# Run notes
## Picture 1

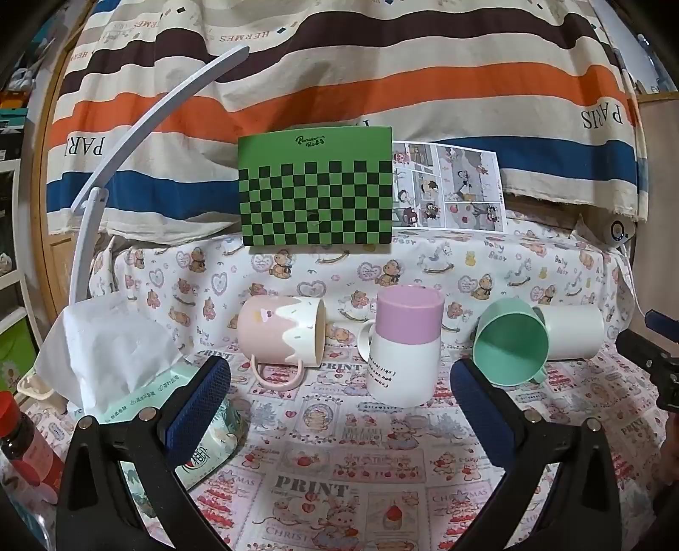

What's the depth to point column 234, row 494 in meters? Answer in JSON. {"result_m": 0.131}
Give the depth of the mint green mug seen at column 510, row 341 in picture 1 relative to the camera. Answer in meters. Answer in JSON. {"result_m": 0.273}
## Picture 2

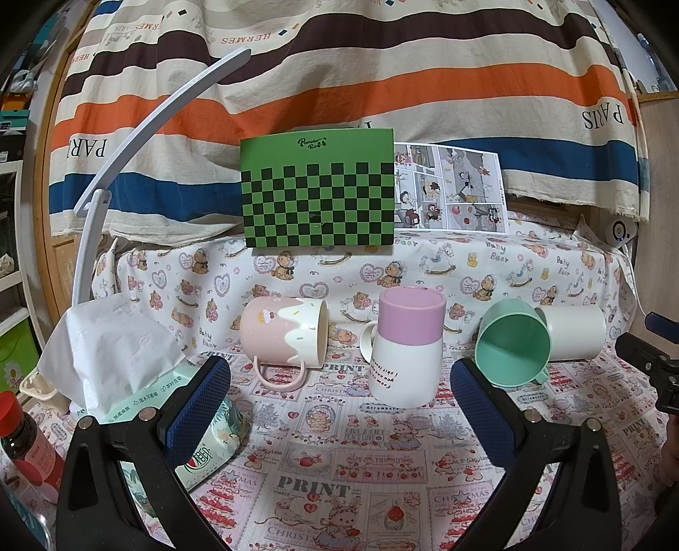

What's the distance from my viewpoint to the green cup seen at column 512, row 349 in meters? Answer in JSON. {"result_m": 0.269}
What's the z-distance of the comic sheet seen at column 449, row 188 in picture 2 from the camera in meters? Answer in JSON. {"result_m": 0.376}
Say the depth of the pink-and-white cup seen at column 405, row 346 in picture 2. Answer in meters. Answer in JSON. {"result_m": 0.216}
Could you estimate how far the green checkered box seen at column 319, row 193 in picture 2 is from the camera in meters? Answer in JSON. {"result_m": 0.268}
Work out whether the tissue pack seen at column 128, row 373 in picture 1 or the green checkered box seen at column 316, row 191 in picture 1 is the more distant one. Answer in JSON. {"result": "green checkered box"}
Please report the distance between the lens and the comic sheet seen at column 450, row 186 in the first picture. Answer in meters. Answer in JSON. {"result_m": 0.376}
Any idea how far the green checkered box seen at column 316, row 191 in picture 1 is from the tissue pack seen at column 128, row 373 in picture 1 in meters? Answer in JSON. {"result_m": 0.248}
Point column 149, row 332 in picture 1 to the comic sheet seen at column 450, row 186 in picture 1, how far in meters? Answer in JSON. {"result_m": 0.440}
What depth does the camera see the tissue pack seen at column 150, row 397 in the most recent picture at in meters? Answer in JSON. {"result_m": 0.146}
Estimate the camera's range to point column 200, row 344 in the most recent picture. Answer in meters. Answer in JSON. {"result_m": 0.353}
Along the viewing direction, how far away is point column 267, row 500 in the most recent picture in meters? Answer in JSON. {"result_m": 0.131}
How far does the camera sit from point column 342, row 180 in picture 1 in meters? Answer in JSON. {"result_m": 0.260}
